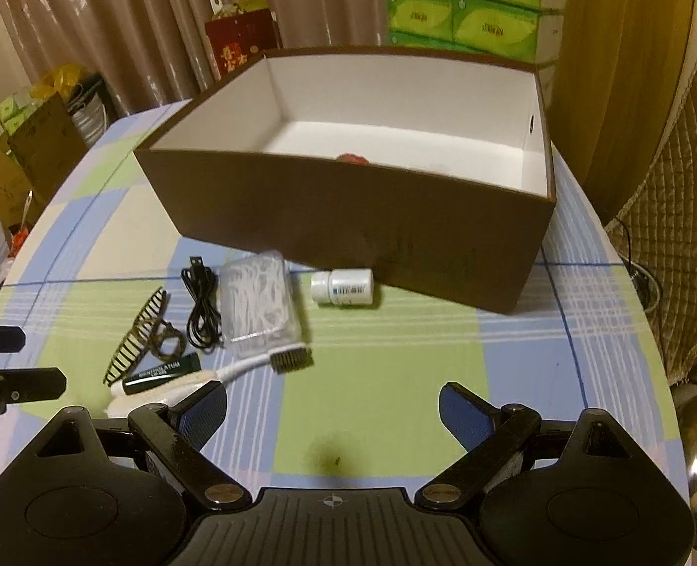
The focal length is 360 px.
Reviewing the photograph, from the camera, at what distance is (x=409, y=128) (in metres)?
0.438

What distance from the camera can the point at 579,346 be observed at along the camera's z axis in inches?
9.76

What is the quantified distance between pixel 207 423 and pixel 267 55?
468mm

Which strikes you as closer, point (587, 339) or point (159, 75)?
point (587, 339)

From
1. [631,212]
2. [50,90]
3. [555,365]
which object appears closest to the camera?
[555,365]

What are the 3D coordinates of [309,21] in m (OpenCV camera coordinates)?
(-0.135, -0.998, 1.148)

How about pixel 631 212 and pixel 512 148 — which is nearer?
pixel 512 148

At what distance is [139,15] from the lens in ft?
3.270

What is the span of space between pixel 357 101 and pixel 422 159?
0.388 ft

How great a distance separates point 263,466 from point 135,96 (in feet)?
5.534

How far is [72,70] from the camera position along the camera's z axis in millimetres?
1053

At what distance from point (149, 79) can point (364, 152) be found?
136.2cm

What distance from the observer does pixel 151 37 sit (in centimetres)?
109.4

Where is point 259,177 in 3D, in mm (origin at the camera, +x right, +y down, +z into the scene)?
(-63, -77, 255)

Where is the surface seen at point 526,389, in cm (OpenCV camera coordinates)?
(12.8, 7.5, 23.5)

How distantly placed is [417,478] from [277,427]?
0.332ft

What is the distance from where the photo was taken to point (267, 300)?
0.280 metres

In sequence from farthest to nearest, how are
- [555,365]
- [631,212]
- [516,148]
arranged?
1. [631,212]
2. [516,148]
3. [555,365]

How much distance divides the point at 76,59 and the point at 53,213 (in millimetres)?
1330

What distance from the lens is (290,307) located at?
0.902 feet

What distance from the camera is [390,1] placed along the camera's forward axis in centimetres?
46.4

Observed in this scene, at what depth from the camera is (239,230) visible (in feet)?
1.054

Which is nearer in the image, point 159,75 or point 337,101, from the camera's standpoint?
point 337,101
